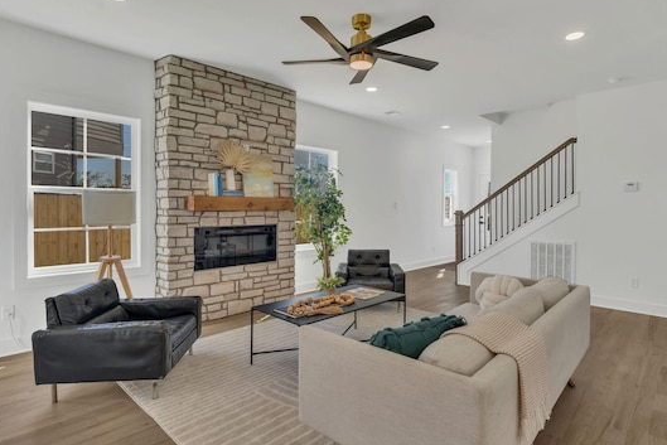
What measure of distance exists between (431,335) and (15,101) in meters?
4.03

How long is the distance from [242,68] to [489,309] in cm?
379

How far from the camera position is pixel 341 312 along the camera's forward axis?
10.4 feet

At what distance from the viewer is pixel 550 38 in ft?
11.6

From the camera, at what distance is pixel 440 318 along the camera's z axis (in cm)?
205

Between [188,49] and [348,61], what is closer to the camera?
[348,61]

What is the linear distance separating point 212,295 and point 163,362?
202cm

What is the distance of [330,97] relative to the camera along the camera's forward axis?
5.61 metres

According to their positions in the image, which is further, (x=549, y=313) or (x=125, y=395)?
(x=125, y=395)

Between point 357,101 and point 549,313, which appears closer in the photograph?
point 549,313

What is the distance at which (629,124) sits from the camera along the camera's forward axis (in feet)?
16.1

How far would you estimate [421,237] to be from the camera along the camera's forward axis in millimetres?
8393

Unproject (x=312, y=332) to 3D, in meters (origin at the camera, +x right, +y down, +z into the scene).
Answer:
(-0.11, 0.56, 1.98)

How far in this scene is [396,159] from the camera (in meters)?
7.68

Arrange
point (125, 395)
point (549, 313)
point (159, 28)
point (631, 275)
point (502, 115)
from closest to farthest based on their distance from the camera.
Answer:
point (549, 313)
point (125, 395)
point (159, 28)
point (631, 275)
point (502, 115)

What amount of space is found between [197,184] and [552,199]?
5506mm

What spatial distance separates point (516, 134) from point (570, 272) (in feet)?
8.73

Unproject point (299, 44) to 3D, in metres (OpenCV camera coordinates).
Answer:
(-0.33, -1.75, 3.70)

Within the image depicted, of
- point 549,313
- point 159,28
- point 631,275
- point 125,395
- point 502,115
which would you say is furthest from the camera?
point 502,115

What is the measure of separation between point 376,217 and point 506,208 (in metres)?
2.35

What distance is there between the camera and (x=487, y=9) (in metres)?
3.00

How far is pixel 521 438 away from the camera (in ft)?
5.38

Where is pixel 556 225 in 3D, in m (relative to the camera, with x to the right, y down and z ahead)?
(3.24, 0.03, 5.54)
